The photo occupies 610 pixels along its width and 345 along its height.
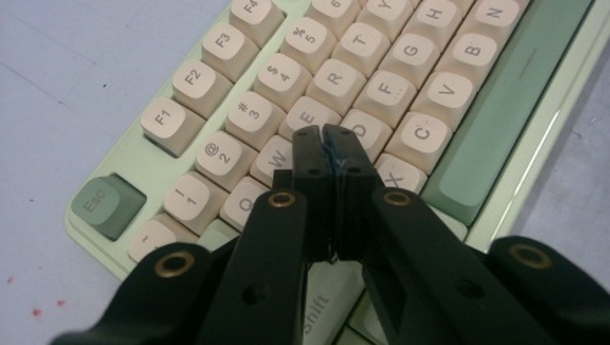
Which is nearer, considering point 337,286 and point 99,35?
point 337,286

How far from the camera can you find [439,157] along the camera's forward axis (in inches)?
4.17

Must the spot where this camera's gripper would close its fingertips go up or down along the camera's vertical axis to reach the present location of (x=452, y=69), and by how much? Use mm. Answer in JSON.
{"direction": "up", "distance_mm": 33}

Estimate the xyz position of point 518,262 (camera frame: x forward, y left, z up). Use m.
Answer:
(0.060, -0.042, -0.017)

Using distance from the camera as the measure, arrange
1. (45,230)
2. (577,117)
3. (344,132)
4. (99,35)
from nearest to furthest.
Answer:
(344,132)
(577,117)
(45,230)
(99,35)

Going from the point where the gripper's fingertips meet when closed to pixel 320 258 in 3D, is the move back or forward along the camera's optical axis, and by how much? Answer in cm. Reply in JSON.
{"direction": "back", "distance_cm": 1.9}

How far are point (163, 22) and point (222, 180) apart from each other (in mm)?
133

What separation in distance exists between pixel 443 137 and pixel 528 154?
31 millimetres

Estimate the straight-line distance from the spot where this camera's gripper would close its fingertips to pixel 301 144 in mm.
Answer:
16

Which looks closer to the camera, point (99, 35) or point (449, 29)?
point (449, 29)

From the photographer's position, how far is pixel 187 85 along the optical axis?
0.119 meters

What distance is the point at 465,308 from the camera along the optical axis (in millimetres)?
49

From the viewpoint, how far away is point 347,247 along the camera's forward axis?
8.6 centimetres

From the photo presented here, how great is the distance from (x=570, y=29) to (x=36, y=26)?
293 millimetres

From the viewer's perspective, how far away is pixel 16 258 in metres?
0.152

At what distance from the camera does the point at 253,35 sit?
0.416 feet

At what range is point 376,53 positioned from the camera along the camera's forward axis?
119 millimetres

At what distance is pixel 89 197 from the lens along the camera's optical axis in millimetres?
109

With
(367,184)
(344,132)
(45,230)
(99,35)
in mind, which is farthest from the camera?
(99,35)

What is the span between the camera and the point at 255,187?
108 millimetres

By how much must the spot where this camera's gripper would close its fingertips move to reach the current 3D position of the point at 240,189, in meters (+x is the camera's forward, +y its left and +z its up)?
(0.001, 0.027, -0.010)

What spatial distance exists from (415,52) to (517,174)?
0.056m

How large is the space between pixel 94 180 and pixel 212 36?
6.9cm

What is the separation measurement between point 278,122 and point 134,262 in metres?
0.072

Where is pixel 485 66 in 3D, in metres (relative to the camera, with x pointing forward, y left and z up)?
(0.110, -0.064, 0.038)

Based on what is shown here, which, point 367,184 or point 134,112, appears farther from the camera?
point 134,112

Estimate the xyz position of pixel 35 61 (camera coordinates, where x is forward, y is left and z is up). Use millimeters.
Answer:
(196, 170, 71)
